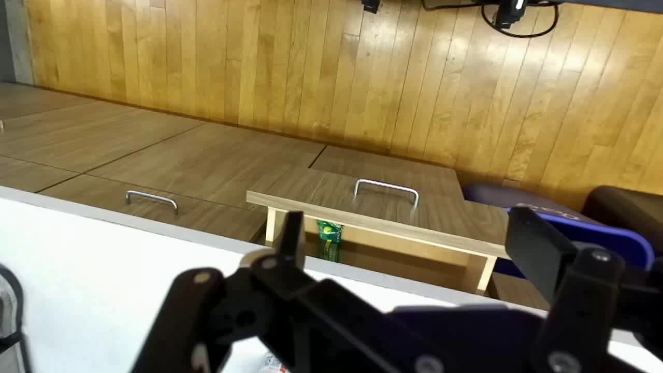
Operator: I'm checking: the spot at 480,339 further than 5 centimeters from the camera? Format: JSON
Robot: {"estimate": true}
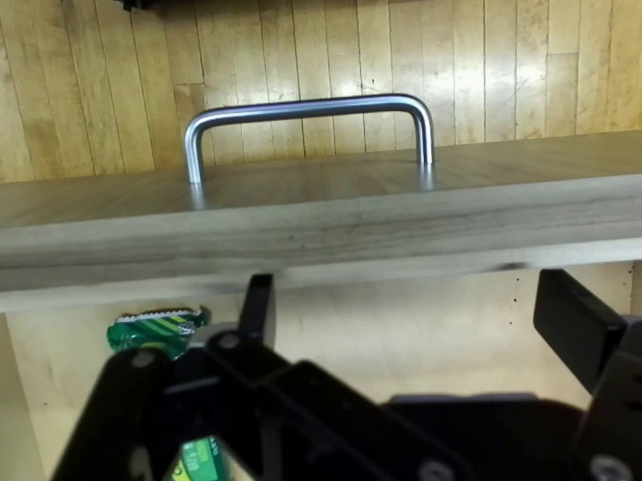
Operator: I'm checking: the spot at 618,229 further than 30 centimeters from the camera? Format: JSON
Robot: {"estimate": false}
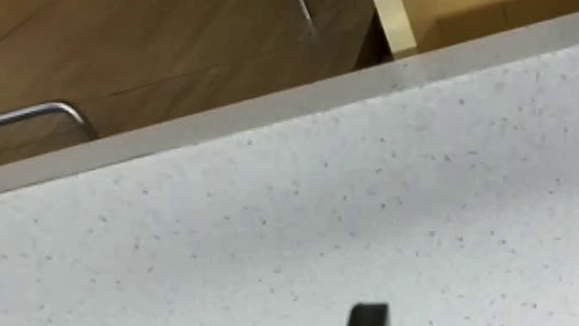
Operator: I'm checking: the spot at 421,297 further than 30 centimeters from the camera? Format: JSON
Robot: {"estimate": true}
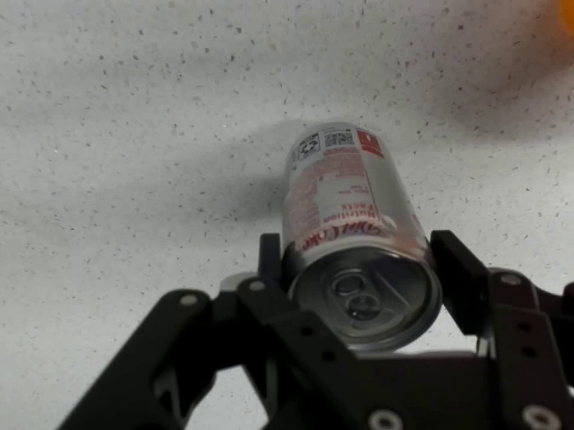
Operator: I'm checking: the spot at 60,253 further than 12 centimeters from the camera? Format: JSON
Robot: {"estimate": true}
